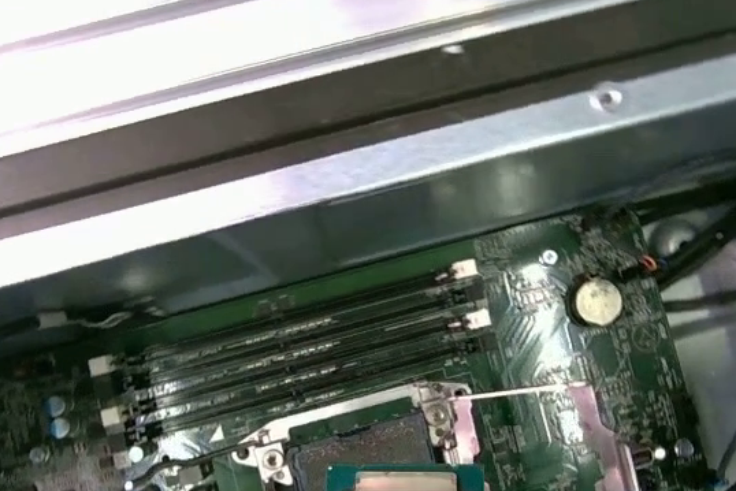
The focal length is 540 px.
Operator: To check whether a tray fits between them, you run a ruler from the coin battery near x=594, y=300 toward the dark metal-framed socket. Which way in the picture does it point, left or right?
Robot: left
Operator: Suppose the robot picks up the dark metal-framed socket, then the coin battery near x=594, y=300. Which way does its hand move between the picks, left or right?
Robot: right
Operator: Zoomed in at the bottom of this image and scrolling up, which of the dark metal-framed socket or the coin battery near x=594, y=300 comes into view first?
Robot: the dark metal-framed socket
